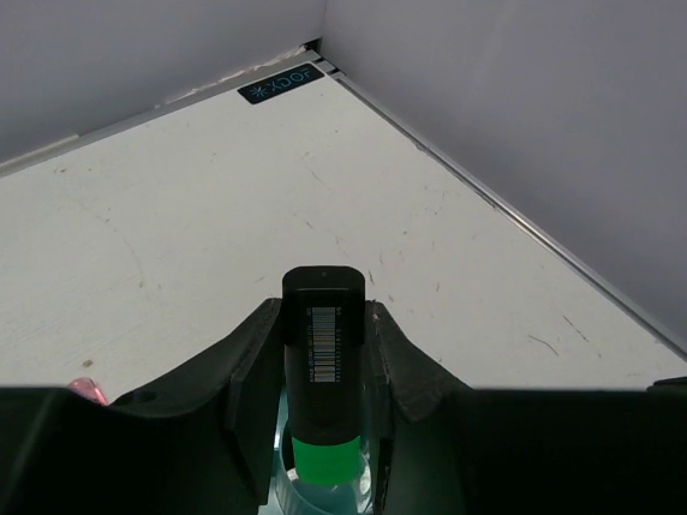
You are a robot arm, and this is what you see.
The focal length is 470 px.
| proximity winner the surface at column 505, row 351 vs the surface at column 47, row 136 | The surface at column 505, row 351 |
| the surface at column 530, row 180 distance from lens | 20.0 inches |
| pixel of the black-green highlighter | column 321, row 360 |
